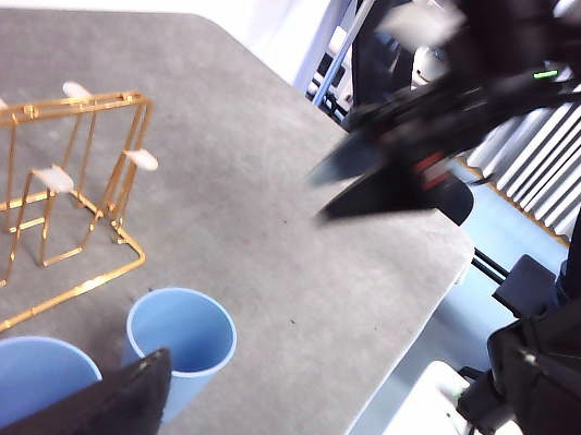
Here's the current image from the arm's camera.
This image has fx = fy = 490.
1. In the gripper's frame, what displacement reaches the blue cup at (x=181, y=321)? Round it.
The TCP reaches the blue cup at (x=181, y=321) after a tool-frame translation of 14 centimeters left, 13 centimeters down and 27 centimeters forward.
